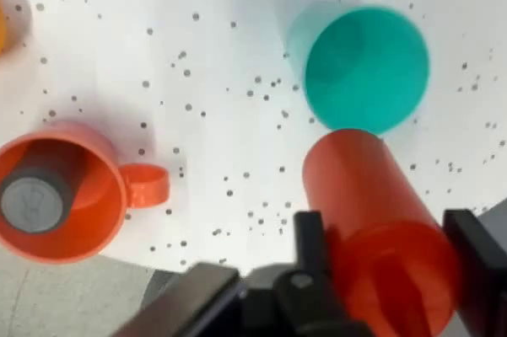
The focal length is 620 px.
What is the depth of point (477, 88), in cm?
29.6
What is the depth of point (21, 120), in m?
0.276
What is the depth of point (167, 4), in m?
0.264
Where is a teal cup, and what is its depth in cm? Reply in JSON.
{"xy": [367, 69], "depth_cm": 23.1}
